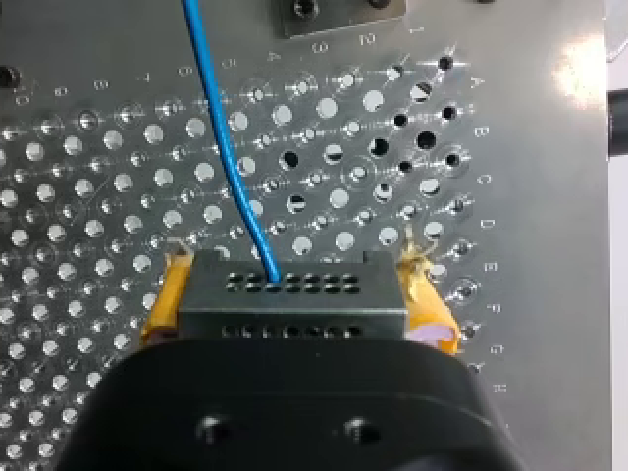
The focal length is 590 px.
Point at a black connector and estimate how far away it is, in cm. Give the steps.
Position in the image: (289, 313)
Edge pixels: (179, 293), (401, 295)
Span in pixels = sqrt((401 - 179)**2 + (295 - 293)**2) = 222 px
Real span ~ 4.4 cm
Depth = focal length * real span / span in pixels = 590 * 4.4 / 222 = 11.7 cm
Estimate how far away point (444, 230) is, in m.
0.265
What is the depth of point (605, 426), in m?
0.279
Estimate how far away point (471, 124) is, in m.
0.251
